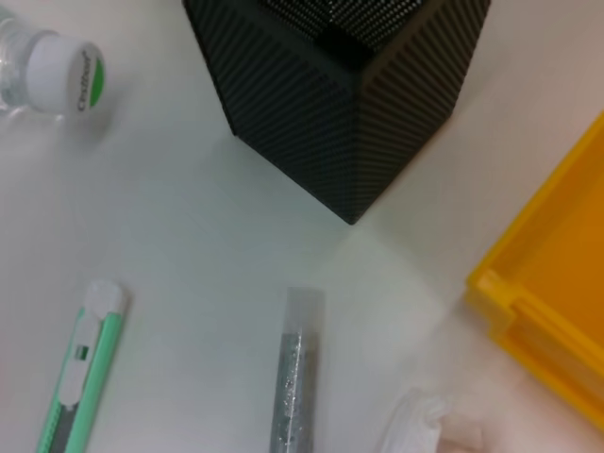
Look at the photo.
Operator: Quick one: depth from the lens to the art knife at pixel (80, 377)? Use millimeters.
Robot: Approximately 222 millimeters.
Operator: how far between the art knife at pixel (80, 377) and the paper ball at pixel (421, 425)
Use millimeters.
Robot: Approximately 130 millimeters.
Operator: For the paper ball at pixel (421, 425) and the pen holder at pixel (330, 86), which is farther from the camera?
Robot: The paper ball.
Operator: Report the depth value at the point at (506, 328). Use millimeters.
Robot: Approximately 190 millimeters.
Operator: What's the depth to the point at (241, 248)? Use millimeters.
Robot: Approximately 239 millimeters.
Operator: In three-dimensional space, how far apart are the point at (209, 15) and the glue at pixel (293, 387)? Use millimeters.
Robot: Approximately 134 millimeters.
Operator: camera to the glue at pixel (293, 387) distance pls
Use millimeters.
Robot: Approximately 216 millimeters.
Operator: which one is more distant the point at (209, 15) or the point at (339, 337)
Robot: The point at (339, 337).
